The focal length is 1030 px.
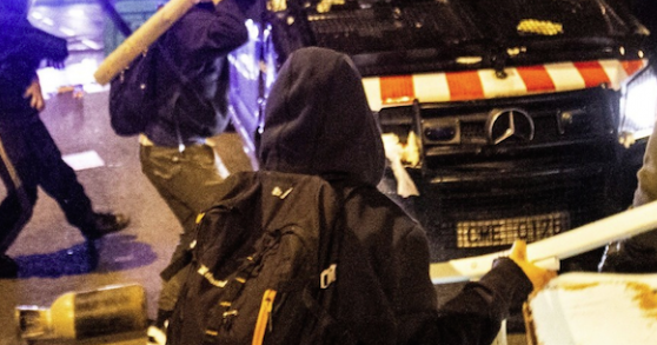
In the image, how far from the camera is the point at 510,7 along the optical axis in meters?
6.04

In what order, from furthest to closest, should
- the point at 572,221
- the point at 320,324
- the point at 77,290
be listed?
the point at 77,290, the point at 572,221, the point at 320,324

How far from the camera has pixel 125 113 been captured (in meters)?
5.59

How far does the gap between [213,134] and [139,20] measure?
409 inches

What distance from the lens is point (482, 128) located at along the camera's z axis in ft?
17.5

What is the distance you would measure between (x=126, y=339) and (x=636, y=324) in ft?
12.5

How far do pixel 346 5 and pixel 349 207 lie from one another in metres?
4.08

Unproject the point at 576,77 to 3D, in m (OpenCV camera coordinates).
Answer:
(1.32, -0.51, 5.41)

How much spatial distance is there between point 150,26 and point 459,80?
1.61 metres

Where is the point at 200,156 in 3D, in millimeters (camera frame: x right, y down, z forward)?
(-668, -87, 5559)

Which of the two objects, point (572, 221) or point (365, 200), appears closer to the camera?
point (365, 200)

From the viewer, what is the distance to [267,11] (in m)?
6.11

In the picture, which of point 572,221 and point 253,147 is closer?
point 572,221

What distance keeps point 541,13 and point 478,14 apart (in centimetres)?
38

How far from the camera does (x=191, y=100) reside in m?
5.50

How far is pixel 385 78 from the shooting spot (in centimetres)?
542

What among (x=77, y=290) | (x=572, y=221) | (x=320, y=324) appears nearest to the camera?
(x=320, y=324)

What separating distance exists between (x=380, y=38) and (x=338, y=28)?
27cm

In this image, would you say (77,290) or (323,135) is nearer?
(323,135)

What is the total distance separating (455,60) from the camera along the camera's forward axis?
5.48 metres

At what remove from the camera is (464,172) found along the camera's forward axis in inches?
208

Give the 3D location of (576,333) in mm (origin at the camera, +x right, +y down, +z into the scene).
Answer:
(577, 377, 2362)

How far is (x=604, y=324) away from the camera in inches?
93.3
